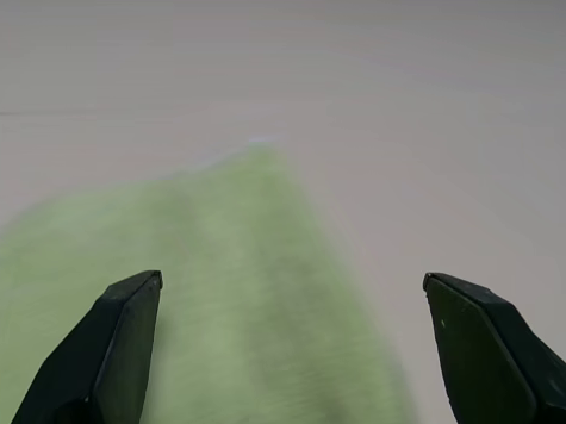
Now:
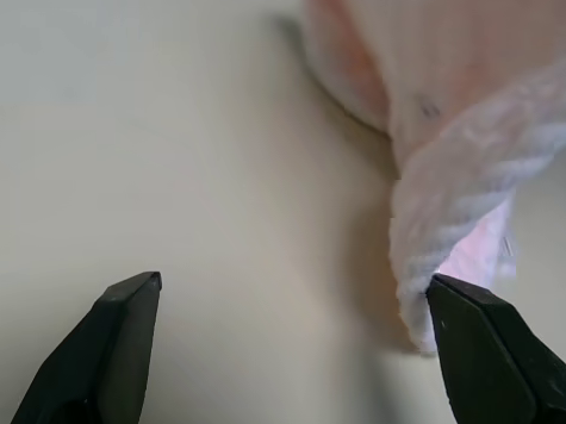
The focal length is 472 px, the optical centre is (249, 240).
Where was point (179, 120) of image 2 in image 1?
[549, 177]
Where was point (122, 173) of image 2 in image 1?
[537, 201]
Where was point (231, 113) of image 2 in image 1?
out of view
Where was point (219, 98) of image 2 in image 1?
[564, 166]
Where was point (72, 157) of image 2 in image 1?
[506, 193]
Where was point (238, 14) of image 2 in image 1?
[544, 121]
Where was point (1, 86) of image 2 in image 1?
[446, 162]
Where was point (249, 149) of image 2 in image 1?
out of view
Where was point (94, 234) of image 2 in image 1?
[543, 226]
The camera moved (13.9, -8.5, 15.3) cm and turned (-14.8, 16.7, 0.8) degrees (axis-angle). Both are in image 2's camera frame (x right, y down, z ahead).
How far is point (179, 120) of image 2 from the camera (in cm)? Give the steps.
Match in image 1: (549, 177)
Lens distortion: small
With the camera's turn undone = (549, 177) rotated by (14.8, -16.7, -0.8) degrees = (393, 59)
Shift in x = 393 - 179 = 214 px
Pixels from centre = 393 - 249 = 144 px
Depth = (focal length * move right - pixels from centre * move ahead) / shift = (472 * 13.9 - 144 * 15.3) / 214 = (6560.8 - 2203.2) / 214 = 4357.6 / 214 = 20.4 cm
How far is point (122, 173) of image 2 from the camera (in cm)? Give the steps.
Match in image 1: (537, 201)
Lens distortion: small
With the camera's turn undone = (537, 201) rotated by (14.8, -16.7, -0.8) degrees = (381, 82)
Shift in x = 381 - 122 = 259 px
Pixels from centre = 381 - 249 = 132 px
Depth = (focal length * move right - pixels from centre * move ahead) / shift = (472 * 13.9 - 132 * 15.3) / 259 = (6560.8 - 2019.6) / 259 = 4541.2 / 259 = 17.5 cm
